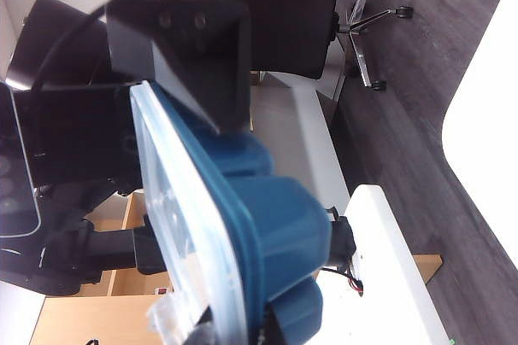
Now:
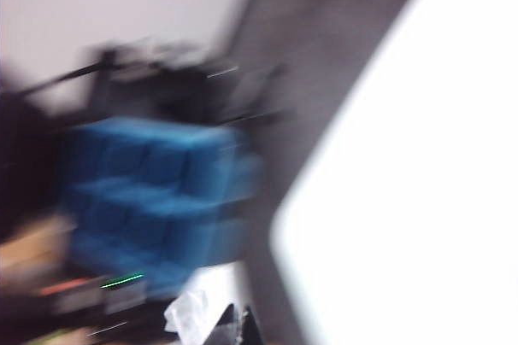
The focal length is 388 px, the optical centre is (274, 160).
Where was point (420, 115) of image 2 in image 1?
out of view
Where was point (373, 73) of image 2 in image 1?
out of view
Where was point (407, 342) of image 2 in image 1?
out of view
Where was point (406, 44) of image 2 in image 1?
out of view
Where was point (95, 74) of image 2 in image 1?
moved
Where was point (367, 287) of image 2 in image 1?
out of view
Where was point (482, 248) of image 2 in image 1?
out of view
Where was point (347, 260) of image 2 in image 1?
out of view
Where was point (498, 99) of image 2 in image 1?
out of view
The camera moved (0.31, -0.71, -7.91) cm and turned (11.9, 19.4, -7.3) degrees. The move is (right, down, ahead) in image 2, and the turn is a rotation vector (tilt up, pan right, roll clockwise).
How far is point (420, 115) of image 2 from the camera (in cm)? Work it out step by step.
In image 1: out of view, so can't triangulate
Depth by eye ≈ 41.0 cm
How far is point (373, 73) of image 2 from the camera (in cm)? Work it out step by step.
In image 1: out of view, so can't triangulate
Depth by eye ≈ 49.8 cm
